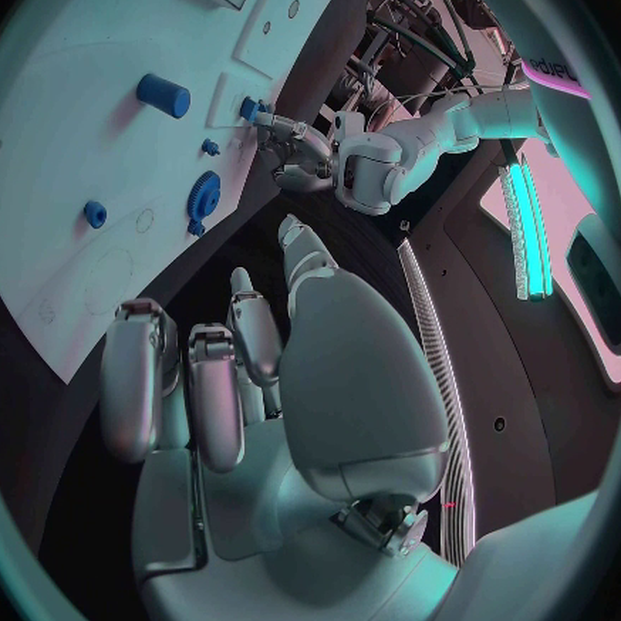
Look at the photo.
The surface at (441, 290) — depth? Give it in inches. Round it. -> That's 69 inches.
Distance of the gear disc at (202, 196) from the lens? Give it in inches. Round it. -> Somewhere near 8 inches.
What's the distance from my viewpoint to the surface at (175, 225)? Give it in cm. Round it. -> The camera is 20 centimetres from the surface at (175, 225).
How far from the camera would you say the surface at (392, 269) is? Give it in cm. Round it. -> Roughly 226 centimetres from the viewpoint.
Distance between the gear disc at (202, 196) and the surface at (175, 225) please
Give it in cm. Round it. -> 5 centimetres
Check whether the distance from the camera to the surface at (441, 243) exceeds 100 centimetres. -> Yes
